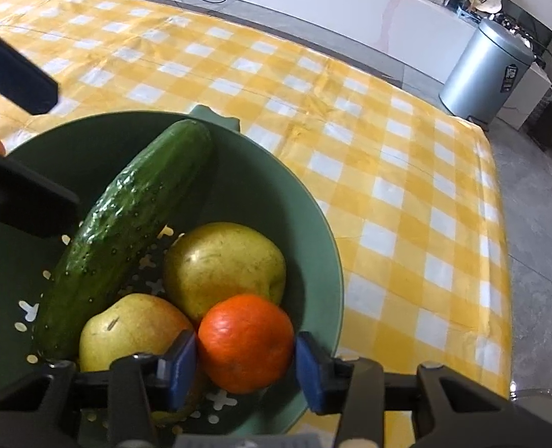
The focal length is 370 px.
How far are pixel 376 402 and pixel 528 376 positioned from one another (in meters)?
0.991

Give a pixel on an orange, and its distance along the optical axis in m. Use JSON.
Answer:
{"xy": [246, 342], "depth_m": 0.128}

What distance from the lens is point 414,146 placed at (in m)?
0.400

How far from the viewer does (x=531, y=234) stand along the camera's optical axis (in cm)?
109.3

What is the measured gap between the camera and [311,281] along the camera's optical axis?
0.641ft

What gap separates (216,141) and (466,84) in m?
1.409

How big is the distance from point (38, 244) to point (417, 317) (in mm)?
271

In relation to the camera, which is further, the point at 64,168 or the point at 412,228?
the point at 412,228

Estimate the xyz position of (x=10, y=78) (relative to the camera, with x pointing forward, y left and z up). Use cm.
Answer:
(11.7, 10.4, 6.1)

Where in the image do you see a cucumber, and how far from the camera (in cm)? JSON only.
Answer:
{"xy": [121, 238], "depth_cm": 18.0}

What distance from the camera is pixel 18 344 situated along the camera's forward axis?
171mm

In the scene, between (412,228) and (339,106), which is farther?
(339,106)

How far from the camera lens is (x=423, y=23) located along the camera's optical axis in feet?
4.452

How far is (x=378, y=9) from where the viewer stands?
4.528 ft

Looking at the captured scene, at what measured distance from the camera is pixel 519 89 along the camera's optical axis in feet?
4.465

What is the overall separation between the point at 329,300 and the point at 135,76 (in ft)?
1.035

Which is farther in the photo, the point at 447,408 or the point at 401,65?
the point at 401,65

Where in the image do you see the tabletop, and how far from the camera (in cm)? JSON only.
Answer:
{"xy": [406, 162], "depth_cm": 37.8}

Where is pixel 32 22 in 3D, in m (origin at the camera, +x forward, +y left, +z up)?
(0.401, 0.334, 0.295)

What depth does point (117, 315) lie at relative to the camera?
6.39 inches

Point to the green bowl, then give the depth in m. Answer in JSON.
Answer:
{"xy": [320, 233], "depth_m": 0.195}
